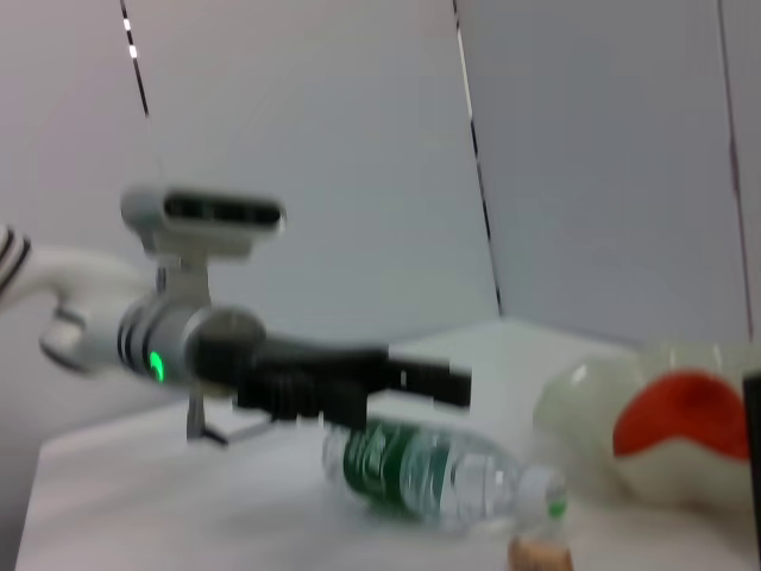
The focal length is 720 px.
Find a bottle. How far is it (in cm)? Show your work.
Position in the image: (445, 476)
Edges: (435, 522), (453, 431)
Apparent span = sqrt((453 - 435)^2 + (522 - 431)^2) = 93 px
Real span ≈ 5.7 cm
Distance = focal length * real span / apparent span = 720 * 5.7 / 93 = 44.1 cm
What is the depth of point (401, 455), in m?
0.466
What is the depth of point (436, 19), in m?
0.924
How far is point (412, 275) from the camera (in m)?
0.956
